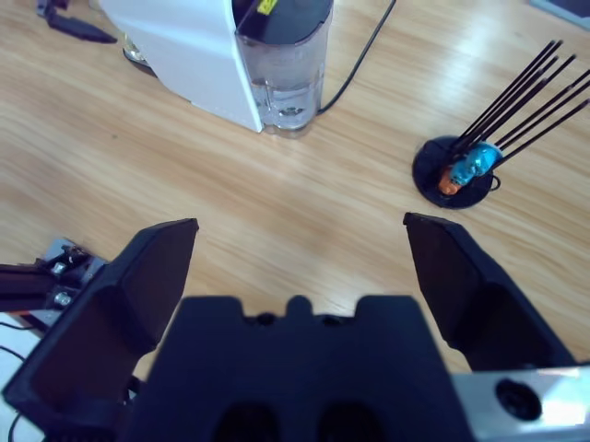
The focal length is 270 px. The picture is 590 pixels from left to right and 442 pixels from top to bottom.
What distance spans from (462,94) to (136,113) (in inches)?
20.08

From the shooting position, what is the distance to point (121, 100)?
43.7cm

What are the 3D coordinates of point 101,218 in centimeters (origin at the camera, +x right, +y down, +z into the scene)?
(-29.4, -2.2, 40.1)

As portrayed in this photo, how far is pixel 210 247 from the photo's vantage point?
1.275ft

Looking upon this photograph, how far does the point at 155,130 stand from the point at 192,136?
0.198 ft

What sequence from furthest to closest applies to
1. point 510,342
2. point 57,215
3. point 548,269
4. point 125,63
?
1. point 125,63
2. point 57,215
3. point 548,269
4. point 510,342

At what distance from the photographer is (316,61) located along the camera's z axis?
29.3cm

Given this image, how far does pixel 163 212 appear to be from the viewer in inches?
15.76

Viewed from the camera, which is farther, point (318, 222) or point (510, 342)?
point (318, 222)

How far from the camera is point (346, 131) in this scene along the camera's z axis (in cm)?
41.6

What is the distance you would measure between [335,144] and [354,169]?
0.050 meters

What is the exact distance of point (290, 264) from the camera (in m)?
0.381

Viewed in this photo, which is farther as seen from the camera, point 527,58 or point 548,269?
point 527,58

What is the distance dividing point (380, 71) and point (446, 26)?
14.3 centimetres

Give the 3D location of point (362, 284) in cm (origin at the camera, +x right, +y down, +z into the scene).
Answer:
(8.3, 6.9, 37.3)

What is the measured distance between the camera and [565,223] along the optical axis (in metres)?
0.380

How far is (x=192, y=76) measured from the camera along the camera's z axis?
35.3 cm
